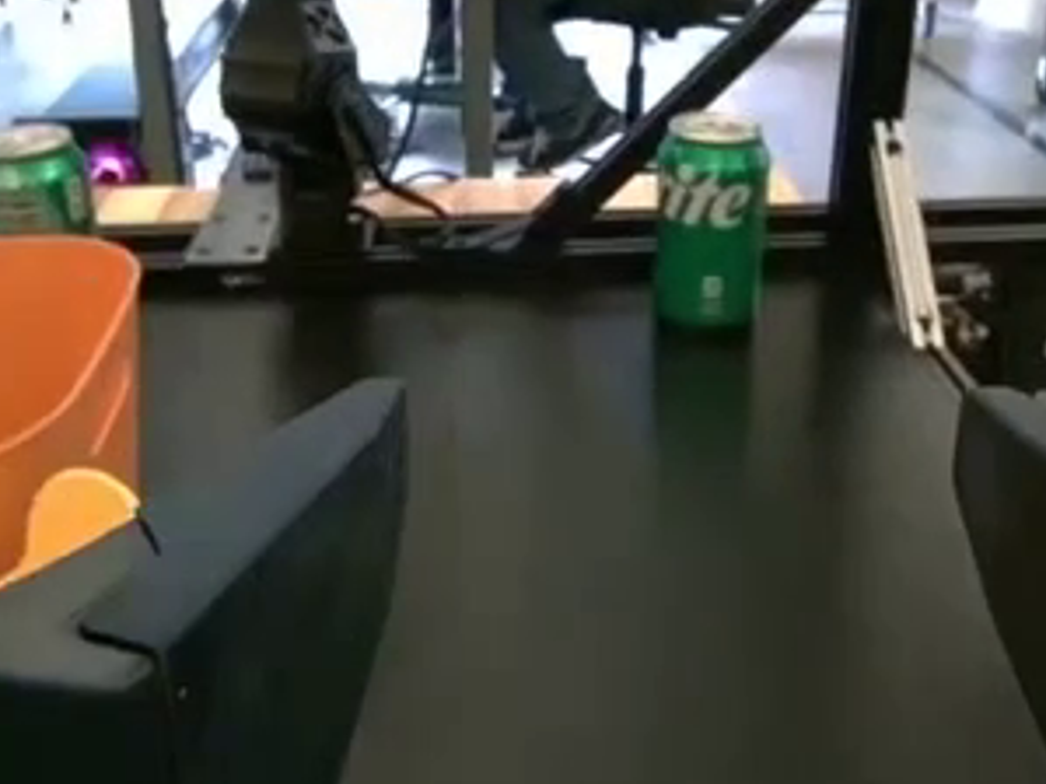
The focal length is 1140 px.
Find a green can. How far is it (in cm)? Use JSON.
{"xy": [708, 152], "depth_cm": 64.4}
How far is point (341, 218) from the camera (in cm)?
73.4
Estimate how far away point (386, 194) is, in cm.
83.1
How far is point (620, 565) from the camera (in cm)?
49.7
